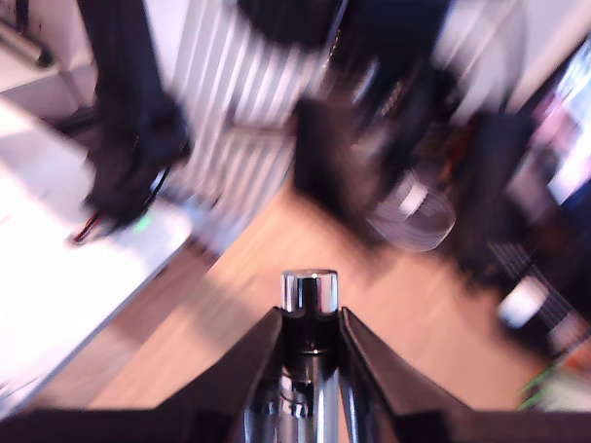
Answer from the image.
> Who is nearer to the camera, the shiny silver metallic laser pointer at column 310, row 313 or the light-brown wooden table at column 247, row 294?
The shiny silver metallic laser pointer is the nearer one.
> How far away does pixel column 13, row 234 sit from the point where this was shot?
Maybe 461 mm.
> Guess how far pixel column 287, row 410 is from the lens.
Its depth is about 122 mm.
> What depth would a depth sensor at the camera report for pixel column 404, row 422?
I'd estimate 70 mm.
